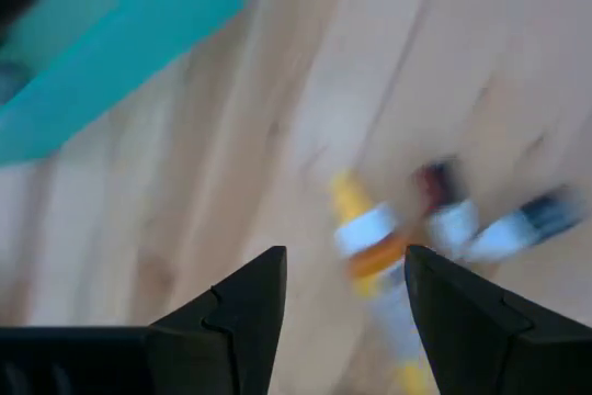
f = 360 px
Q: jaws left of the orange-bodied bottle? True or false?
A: true
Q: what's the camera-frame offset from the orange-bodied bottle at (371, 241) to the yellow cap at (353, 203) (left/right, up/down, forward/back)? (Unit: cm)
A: 0.8 cm to the left, 1.8 cm up and 0.7 cm forward
